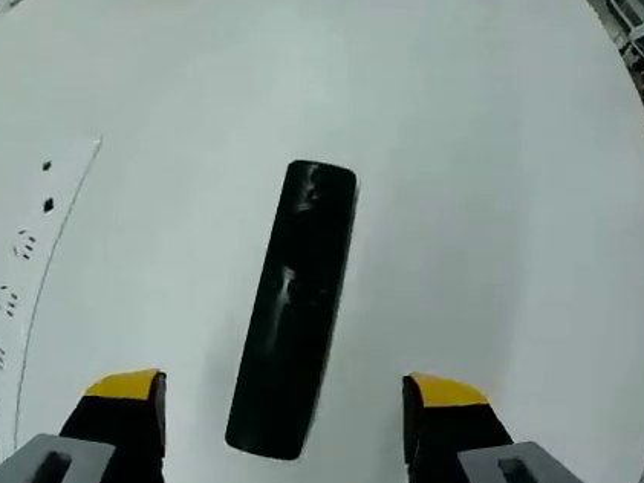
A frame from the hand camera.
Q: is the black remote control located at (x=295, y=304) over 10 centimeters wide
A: No.
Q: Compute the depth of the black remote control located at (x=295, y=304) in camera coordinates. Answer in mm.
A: 146 millimeters.
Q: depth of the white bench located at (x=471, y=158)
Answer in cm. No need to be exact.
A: 18 centimeters.
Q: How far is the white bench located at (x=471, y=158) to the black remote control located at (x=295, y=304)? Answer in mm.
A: 144 millimeters.
